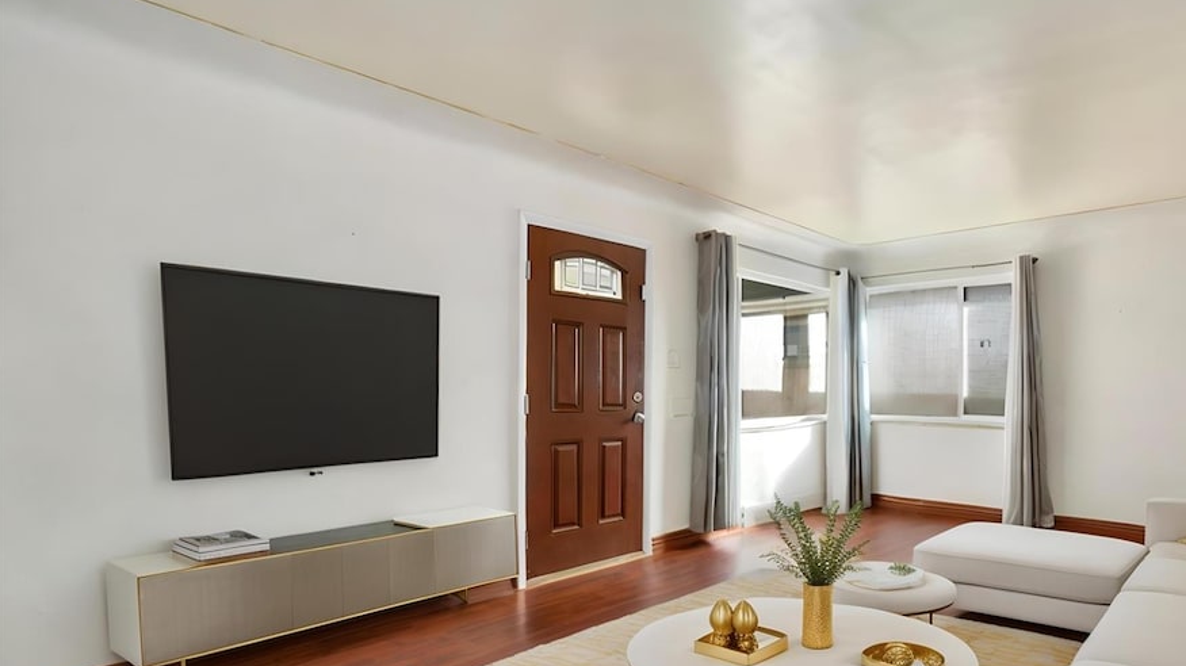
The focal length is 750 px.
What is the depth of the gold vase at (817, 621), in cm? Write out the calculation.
Edges: (817, 585), (817, 650)
Physical span ≈ 21.7 cm
Span in the image = 650 − 585 = 65 px
Distance = focal length × physical span ÷ span in the image = 750 × 21.7 ÷ 65 = 250.4 cm
